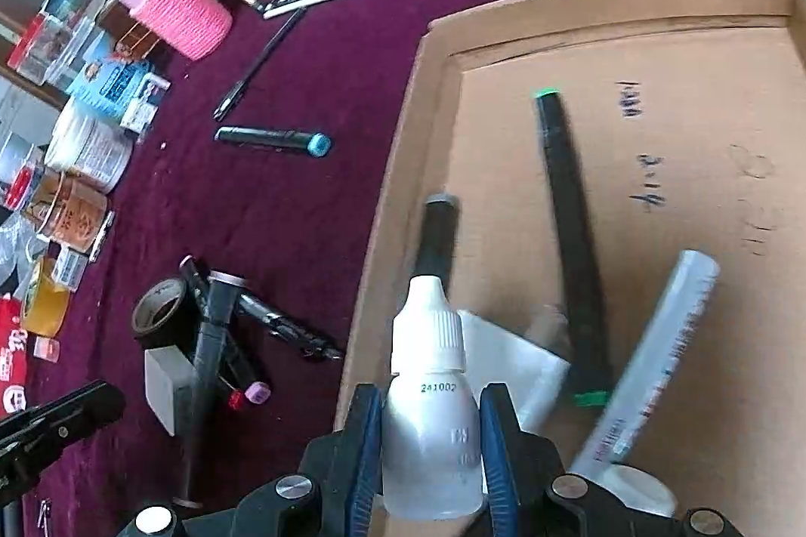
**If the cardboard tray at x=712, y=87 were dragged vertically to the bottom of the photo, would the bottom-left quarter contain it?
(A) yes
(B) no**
B

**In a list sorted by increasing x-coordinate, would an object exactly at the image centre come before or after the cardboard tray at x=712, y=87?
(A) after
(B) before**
B

